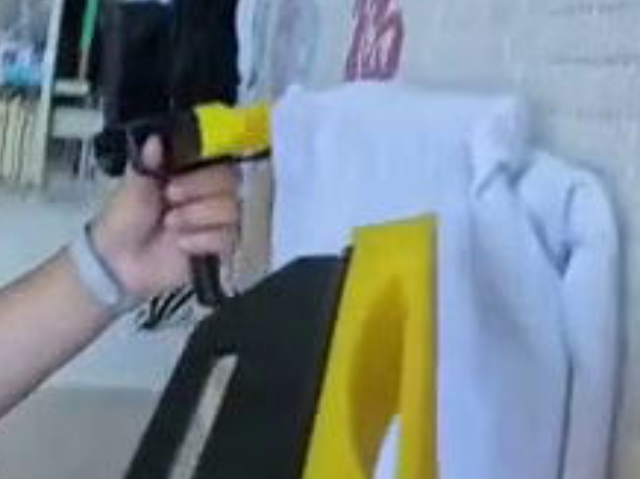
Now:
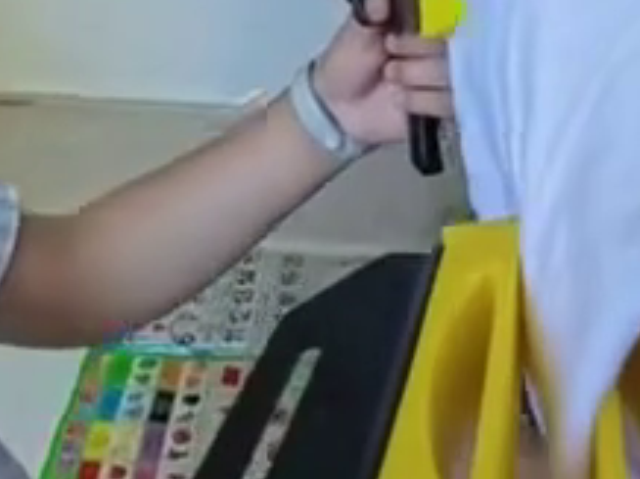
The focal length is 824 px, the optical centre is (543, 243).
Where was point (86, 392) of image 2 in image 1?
out of view
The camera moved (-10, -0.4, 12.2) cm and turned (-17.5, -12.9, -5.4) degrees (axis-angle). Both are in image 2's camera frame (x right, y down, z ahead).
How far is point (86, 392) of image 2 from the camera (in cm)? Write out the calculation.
In image 1: out of view, so can't triangulate
Estimated depth ≈ 157.4 cm
